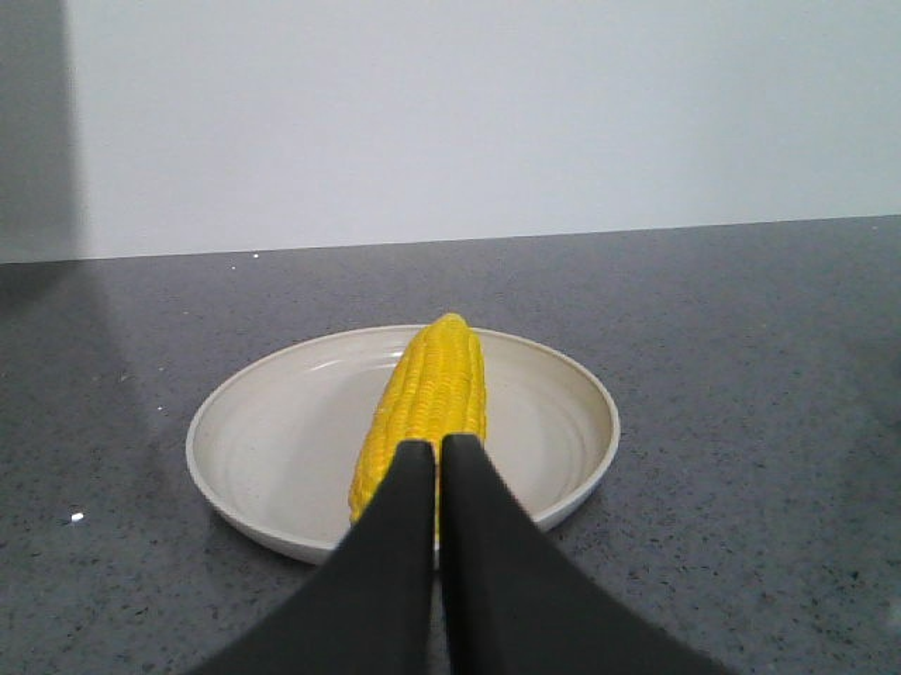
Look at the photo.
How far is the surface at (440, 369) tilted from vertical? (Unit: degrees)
81°.
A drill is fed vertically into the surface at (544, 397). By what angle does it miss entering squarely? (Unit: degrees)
19°.
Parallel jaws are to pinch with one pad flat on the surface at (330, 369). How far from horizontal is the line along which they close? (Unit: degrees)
64°.
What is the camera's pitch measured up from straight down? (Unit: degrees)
66°.
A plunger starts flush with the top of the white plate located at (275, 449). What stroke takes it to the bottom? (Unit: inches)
0.8 in.
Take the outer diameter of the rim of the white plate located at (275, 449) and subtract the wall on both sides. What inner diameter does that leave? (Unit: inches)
7.3 in.
